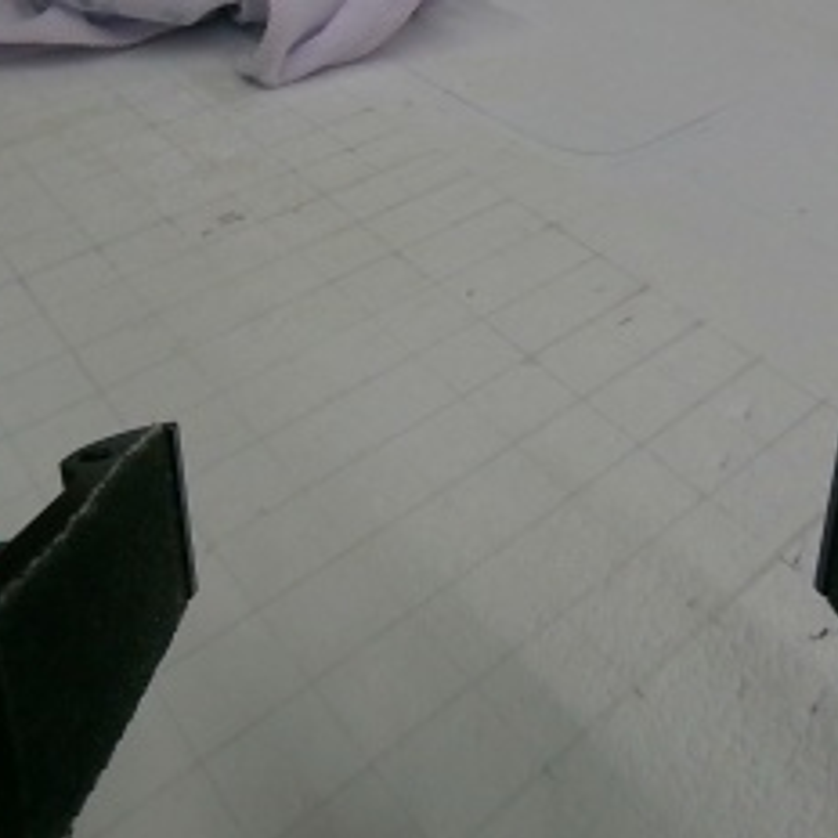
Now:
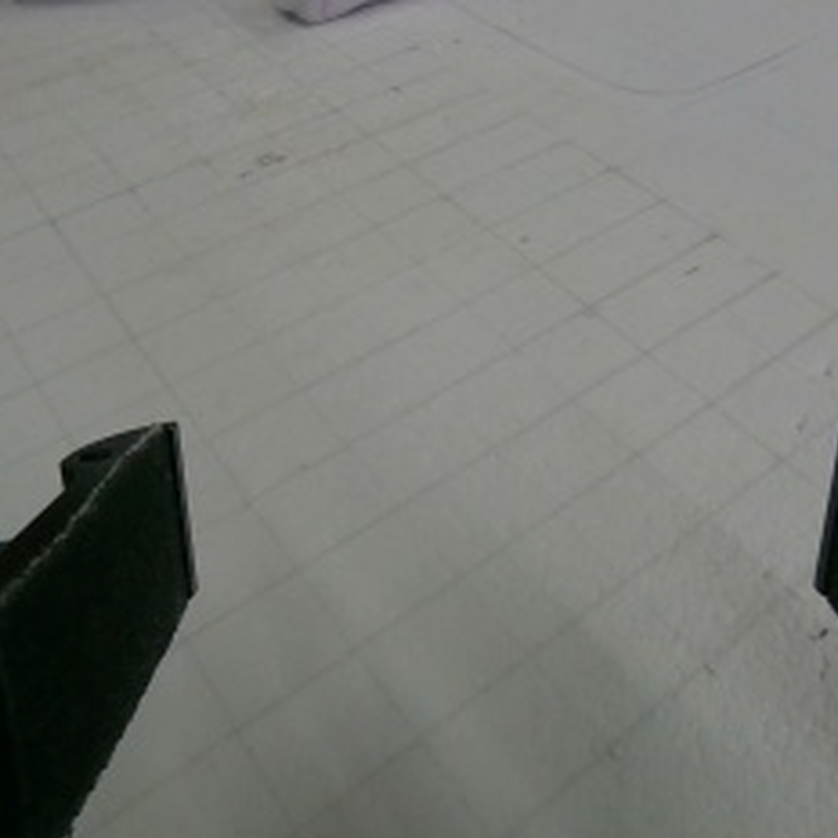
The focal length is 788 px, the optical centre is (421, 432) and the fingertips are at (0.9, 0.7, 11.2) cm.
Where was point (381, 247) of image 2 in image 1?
[336, 301]
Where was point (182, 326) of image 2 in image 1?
[147, 380]
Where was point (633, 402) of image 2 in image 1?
[571, 445]
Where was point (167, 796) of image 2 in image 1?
[137, 823]
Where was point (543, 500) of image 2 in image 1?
[487, 538]
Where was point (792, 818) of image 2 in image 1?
[712, 826]
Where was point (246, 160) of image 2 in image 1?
[208, 219]
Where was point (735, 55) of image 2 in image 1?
[665, 118]
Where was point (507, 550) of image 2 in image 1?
[453, 586]
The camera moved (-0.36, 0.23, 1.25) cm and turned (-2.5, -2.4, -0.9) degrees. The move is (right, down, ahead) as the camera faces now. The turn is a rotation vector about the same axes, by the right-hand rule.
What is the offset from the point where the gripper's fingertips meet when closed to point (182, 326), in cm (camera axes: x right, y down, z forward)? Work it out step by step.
Same point in image 1: (147, 380)
Lens distortion: small
Without the rotation = (147, 380) rotated by (2.5, 2.4, 0.9) degrees = (184, 342)
Disparity in y = 342 − 326 = 16 px
Pixels from centre = 342 − 432 = -90 px
Depth = (focal length × move down − pixels from centre × move ahead) / disparity = (788 × 0.23 − (-90) × 1.25) / 16 = (181.24 − (-112.5)) / 16 = 293.74 / 16 = 18.4 cm
Right of the camera = (x − centre x) × depth / focal length = (182 − 421) × 18.4 / 788 = -5.6 cm
Down from the camera = (y − centre y) × depth / focal length = (326 − 432) × 18.4 / 788 = -2.5 cm
Offset = (right, down, depth) − fingertips = (-5.6, -2.5, 18.4) − (0.9, 0.7, 11.2) = (-6.5, -3.2, 7.2) cm
Between the fingers? no
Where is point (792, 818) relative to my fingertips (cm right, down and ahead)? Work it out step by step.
Same point in image 1: (712, 826)
Lens distortion: small
Without the rotation = (712, 826) rotated by (2.5, 2.4, 0.9) degrees = (738, 795)
Disparity in x = 738 − 792 = -54 px
Pixels from centre = 738 − 421 = 317 px
Depth = (focal length × move right − pixels from centre × move ahead) / disparity = (788 × (-0.36) − 317 × 1.25) / (-54) = (-283.68 − 396.25) / (-54) = -679.93 / (-54) = 12.6 cm
Right of the camera = (x − centre x) × depth / focal length = (792 − 421) × 12.6 / 788 = 5.9 cm
Down from the camera = (y − centre y) × depth / focal length = (818 − 432) × 12.6 / 788 = 6.2 cm
Offset = (right, down, depth) − fingertips = (5.9, 6.2, 12.6) − (0.9, 0.7, 11.2) = (5.0, 5.5, 1.4) cm
Between the fingers? no
